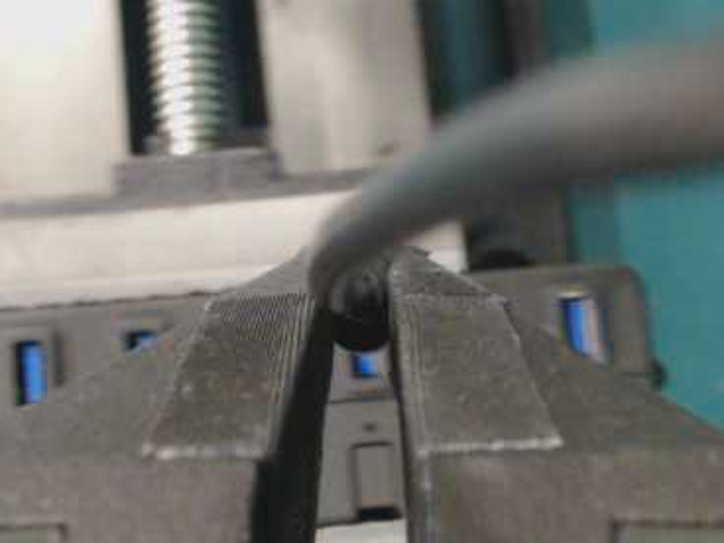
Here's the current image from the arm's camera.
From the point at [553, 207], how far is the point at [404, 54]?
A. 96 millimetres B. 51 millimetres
B
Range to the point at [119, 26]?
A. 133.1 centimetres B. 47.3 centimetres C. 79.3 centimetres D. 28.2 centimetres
D
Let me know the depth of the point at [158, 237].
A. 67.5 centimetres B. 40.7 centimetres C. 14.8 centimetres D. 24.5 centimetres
D
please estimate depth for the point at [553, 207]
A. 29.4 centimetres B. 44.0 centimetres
A
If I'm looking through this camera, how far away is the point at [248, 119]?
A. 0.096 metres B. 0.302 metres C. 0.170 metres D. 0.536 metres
B
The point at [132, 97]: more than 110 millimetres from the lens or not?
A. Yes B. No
A
